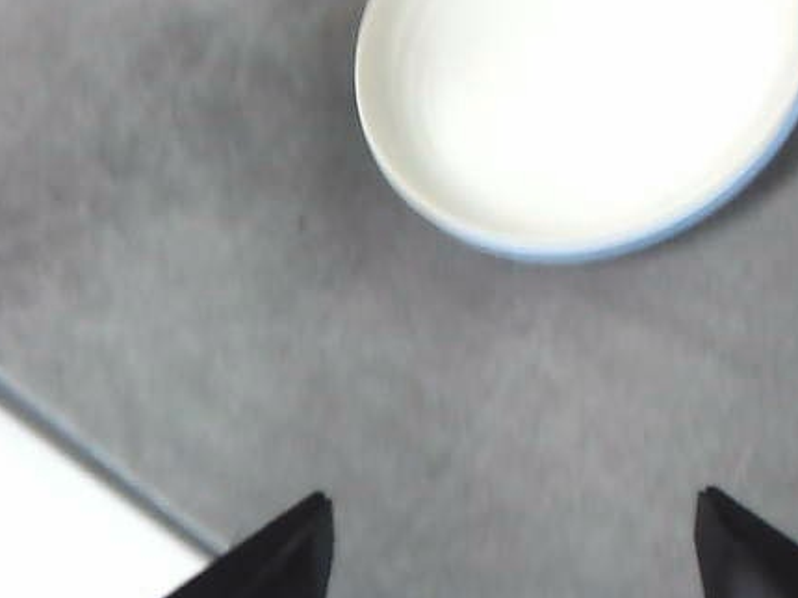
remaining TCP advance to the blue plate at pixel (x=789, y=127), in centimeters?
22.3
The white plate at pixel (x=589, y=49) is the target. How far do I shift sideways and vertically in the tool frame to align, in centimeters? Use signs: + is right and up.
+3.6, +4.7
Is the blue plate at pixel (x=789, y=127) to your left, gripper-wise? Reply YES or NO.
NO
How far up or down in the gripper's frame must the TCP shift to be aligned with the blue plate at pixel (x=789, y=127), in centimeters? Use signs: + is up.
+2.3
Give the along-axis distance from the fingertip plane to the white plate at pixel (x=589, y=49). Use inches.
11.8
